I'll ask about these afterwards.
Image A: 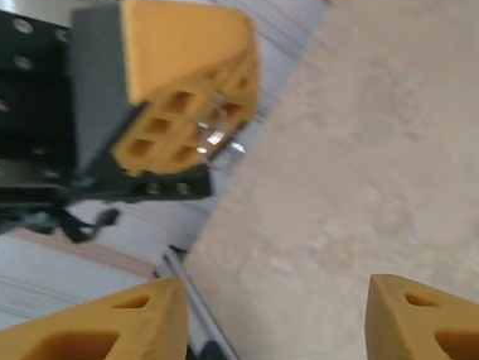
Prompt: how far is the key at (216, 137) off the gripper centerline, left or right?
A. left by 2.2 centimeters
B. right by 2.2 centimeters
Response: A

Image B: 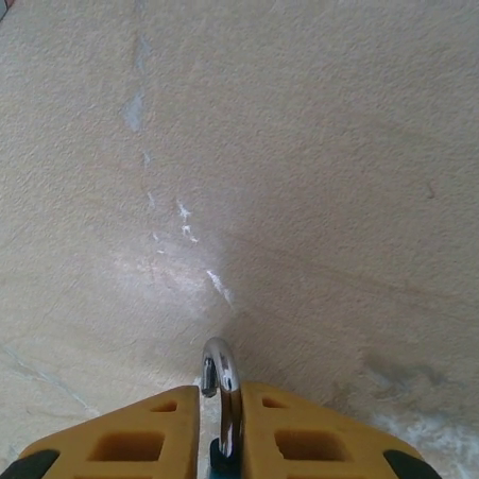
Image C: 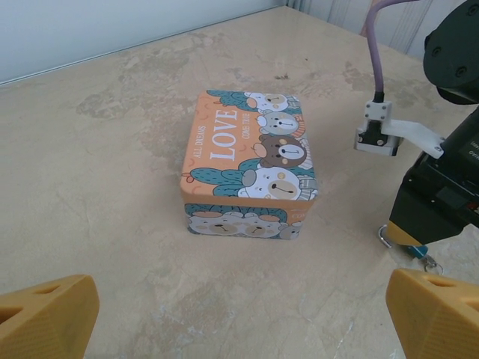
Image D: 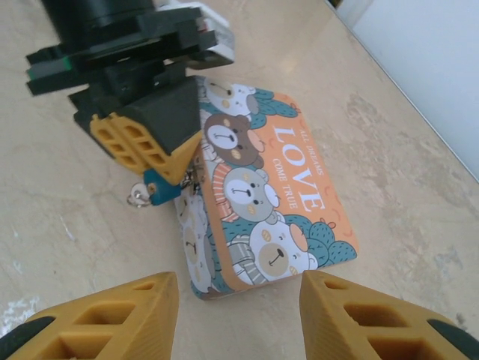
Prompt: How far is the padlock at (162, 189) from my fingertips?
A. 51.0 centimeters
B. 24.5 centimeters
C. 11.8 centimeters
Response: C

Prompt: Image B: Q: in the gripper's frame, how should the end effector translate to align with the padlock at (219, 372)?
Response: Left by 0.1 centimeters, up by 1.0 centimeters.

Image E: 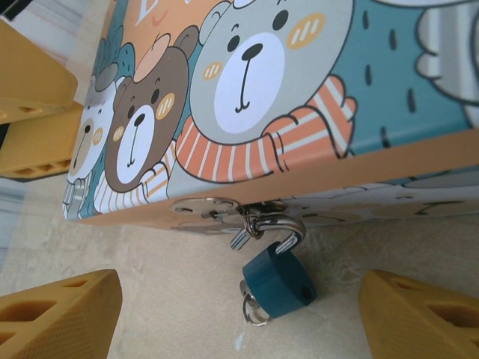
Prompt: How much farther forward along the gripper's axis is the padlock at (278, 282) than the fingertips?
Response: 0.7 centimeters.

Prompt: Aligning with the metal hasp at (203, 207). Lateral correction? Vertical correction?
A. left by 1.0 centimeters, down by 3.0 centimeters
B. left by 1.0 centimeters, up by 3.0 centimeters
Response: B

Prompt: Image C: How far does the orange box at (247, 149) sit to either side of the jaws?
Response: Right by 0.9 centimeters.

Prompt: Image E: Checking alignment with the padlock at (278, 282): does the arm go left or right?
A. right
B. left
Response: A

